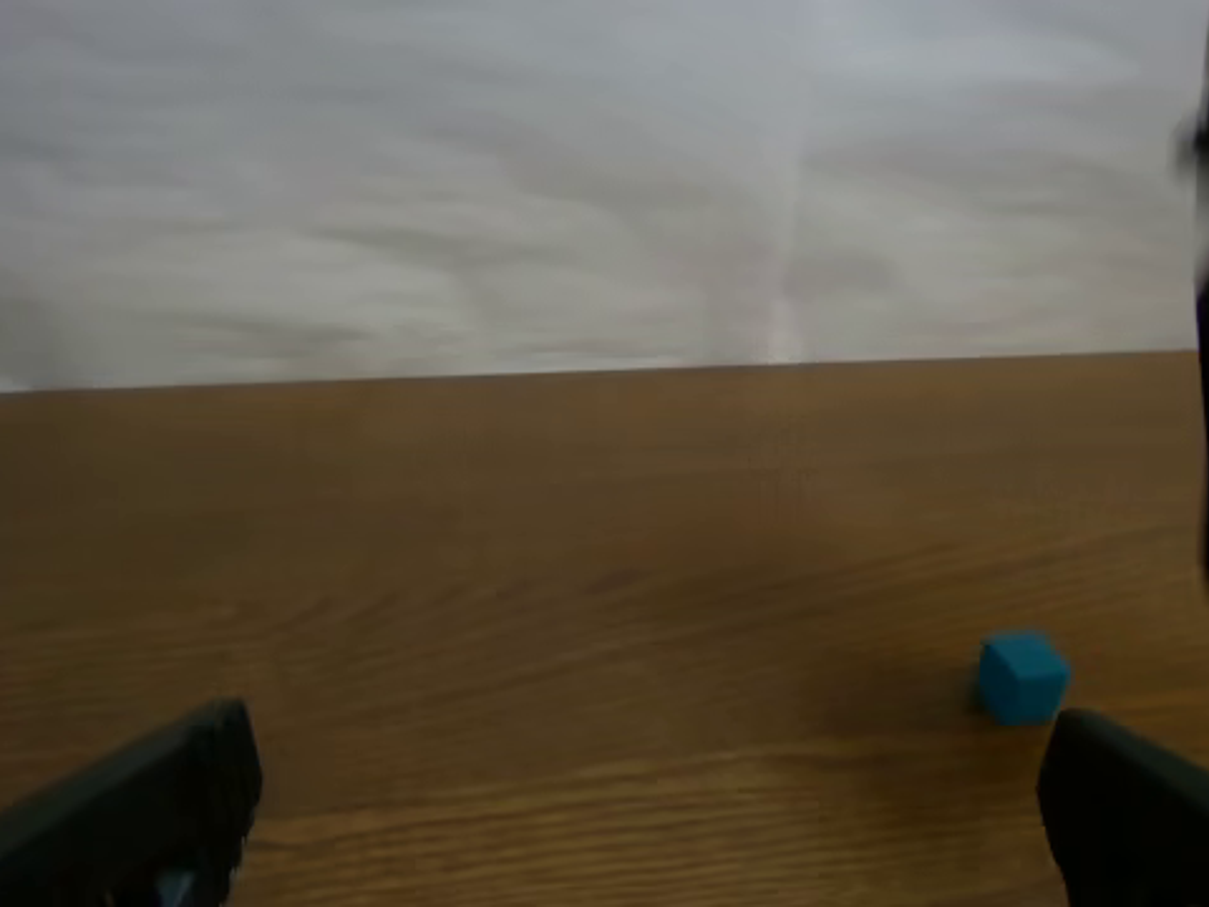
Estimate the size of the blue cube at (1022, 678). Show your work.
Actual size ~ 3.9 cm
Endpoints: (1022, 631), (1022, 724)
Size in the image = 724 - 631 = 93 px
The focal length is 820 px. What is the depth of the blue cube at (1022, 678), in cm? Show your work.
Distance = focal length * actual size / size in the image = 820 * 3.9 / 93 = 34.4 cm
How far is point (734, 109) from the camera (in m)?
0.58
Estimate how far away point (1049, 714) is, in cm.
34.5
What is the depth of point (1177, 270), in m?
0.73
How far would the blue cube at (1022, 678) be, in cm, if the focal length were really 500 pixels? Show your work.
Distance = focal length * actual size / size in the image = 500 * 3.9 / 93 = 21.0 cm
